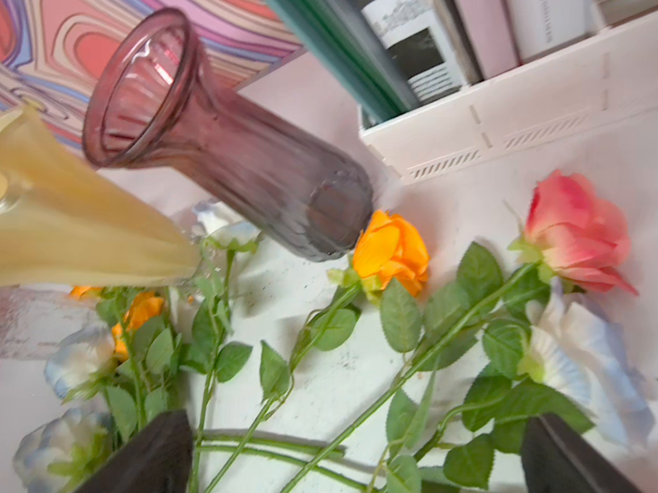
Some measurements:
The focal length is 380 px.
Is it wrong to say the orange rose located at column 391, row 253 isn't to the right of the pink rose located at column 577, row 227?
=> no
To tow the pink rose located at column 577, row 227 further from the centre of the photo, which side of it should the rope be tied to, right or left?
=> right
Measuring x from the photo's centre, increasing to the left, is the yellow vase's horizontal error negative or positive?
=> positive
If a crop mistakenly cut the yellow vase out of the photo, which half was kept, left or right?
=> right
